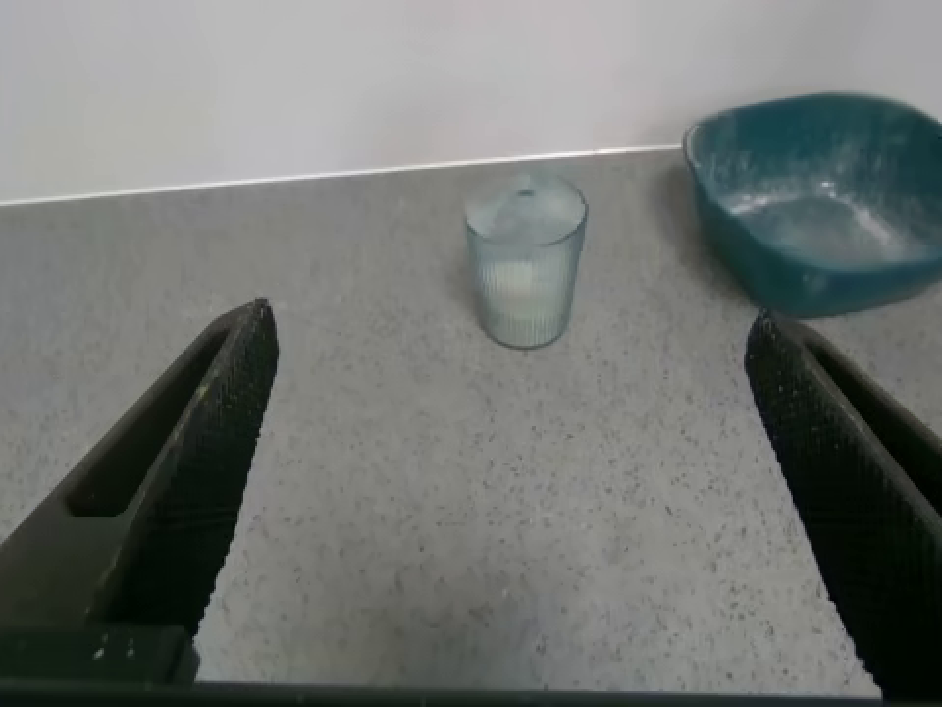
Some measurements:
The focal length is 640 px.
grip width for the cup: 73 millimeters.
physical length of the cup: 128 millimeters.
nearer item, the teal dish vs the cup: The cup.
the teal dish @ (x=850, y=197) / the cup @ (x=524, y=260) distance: 346 millimeters.
